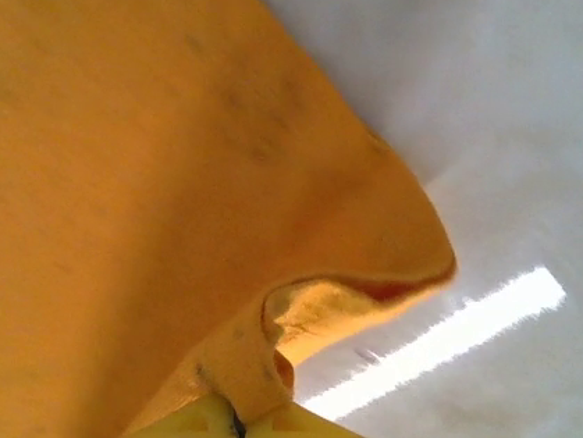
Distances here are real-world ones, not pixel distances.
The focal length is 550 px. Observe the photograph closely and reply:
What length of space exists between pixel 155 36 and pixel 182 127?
2.6 cm

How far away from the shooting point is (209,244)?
16.6 centimetres

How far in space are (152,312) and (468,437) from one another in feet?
0.354

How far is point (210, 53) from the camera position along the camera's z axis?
0.475 feet

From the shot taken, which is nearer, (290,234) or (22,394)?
(290,234)

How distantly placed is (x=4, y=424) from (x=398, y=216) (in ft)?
0.608

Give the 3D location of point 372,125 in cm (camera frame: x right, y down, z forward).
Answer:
(2.1, -2.4, 14.6)

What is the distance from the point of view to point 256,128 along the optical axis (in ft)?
0.491

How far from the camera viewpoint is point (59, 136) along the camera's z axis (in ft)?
0.536

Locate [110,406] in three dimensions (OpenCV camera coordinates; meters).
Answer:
(-0.068, 0.071, 0.200)

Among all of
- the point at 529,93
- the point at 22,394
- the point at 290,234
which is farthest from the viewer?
the point at 22,394

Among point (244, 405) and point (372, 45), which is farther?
point (372, 45)

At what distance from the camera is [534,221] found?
0.482 feet

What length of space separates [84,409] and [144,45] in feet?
0.459

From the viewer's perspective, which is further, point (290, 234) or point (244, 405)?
point (290, 234)

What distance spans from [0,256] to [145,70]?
9.1cm

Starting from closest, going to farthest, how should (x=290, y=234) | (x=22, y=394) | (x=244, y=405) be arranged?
(x=244, y=405)
(x=290, y=234)
(x=22, y=394)

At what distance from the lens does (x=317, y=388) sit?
7.09 inches

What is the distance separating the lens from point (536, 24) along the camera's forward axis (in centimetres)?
13.1

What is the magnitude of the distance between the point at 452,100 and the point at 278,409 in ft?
0.299

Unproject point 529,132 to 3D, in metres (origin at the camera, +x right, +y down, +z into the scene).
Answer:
(0.058, -0.021, 0.140)

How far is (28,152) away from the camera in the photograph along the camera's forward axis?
168 mm

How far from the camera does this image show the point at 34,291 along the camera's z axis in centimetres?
18.9
